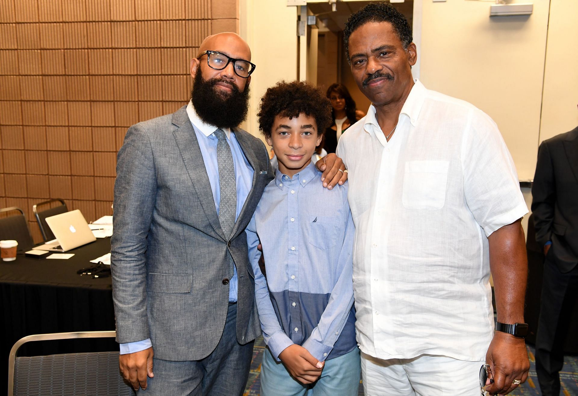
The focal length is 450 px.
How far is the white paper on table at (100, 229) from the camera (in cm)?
392.4
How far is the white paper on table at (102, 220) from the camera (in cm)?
425.4
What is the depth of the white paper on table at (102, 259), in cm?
298.4
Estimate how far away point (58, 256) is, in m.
3.15
